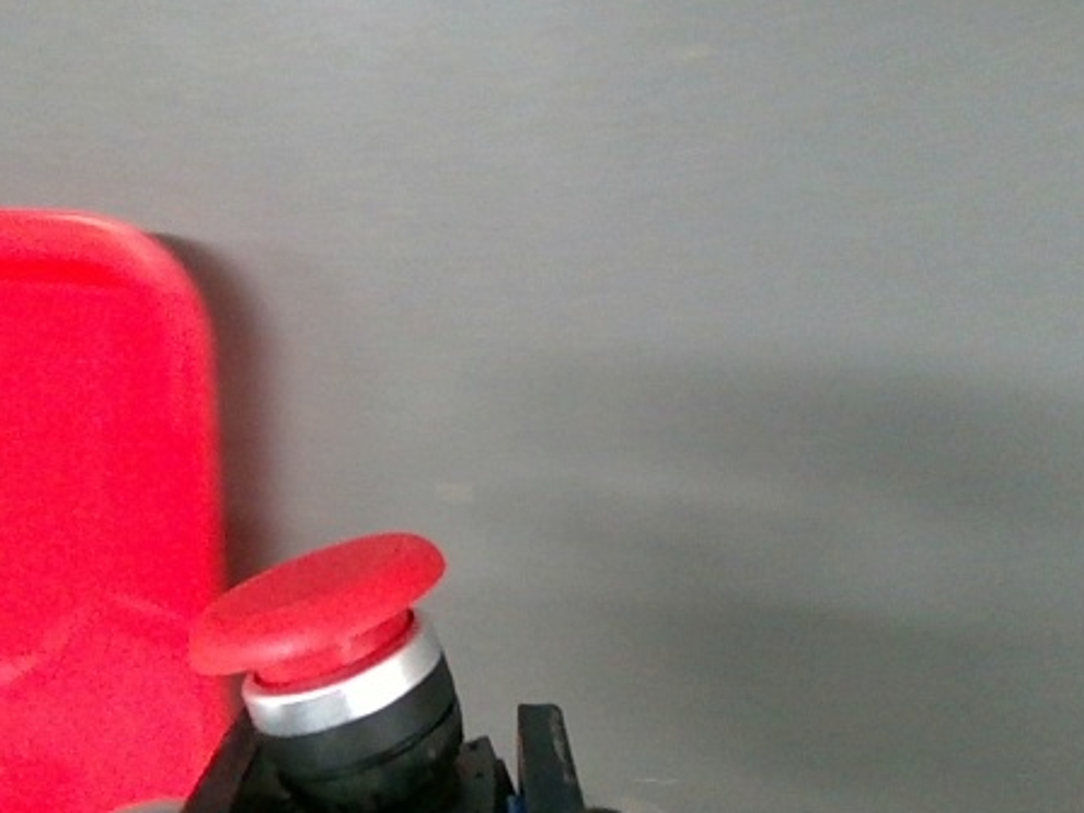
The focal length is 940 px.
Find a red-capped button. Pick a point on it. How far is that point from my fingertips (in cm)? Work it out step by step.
Where the fingertips would meet: at (401, 798), depth: about 16.4 cm
Red-capped button: at (320, 608), depth: about 12.5 cm
Ahead = object depth - fingertip depth = 12.5 - 16.4 = -3.9 cm
Right of the fingertips: about -0.8 cm
Down from the fingertips: about -4.0 cm
Total distance = sqrt(ahead^2 + right^2 + down^2) = sqrt((-3.9)^2 + (-0.8)^2 + (-4.0)^2) = 5.6 cm
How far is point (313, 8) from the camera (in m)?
0.260
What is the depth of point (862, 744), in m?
0.289
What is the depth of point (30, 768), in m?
0.348
